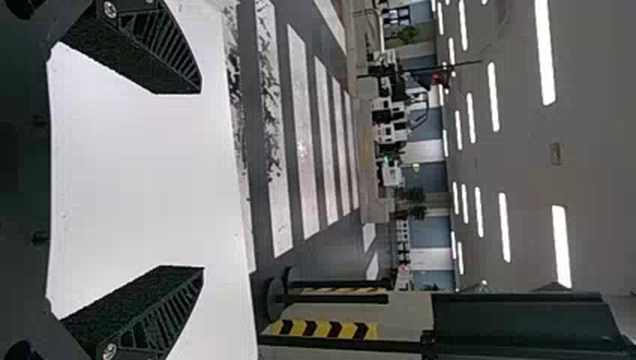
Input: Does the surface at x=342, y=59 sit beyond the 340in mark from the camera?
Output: No.
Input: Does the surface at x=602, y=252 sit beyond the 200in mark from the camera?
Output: No.
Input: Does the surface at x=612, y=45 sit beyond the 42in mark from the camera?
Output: Yes.
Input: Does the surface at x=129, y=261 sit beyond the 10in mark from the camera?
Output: Yes.
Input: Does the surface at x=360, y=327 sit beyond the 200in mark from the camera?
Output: No.
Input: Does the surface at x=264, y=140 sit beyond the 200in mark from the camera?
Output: No.
